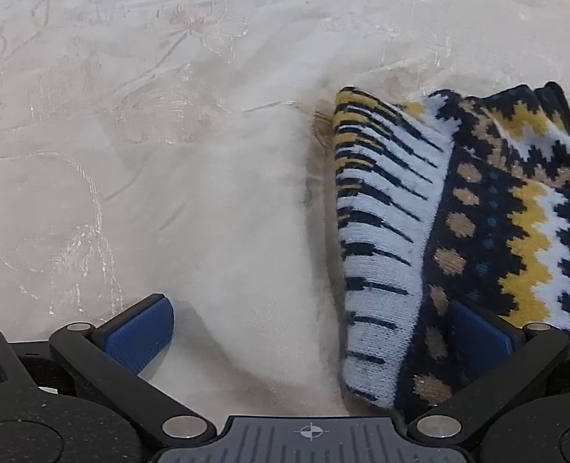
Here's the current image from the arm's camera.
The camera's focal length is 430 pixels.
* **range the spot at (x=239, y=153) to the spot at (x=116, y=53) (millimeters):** 110
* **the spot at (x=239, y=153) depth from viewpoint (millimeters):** 188
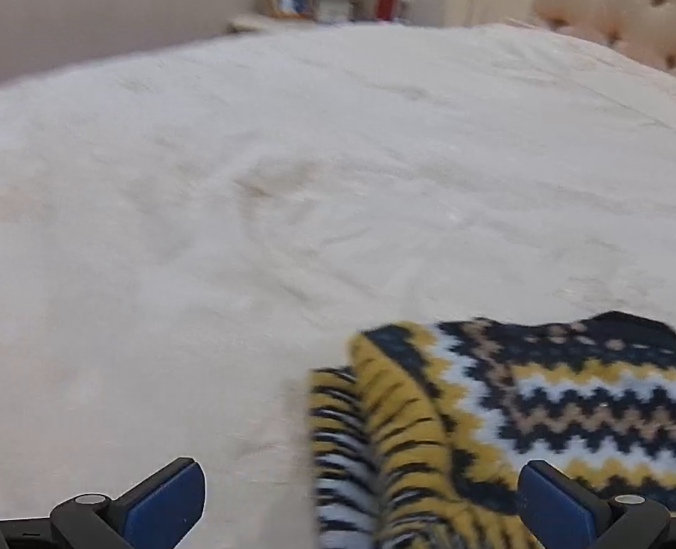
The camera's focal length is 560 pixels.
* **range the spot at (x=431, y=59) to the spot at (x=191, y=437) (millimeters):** 781
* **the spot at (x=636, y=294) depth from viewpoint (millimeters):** 402
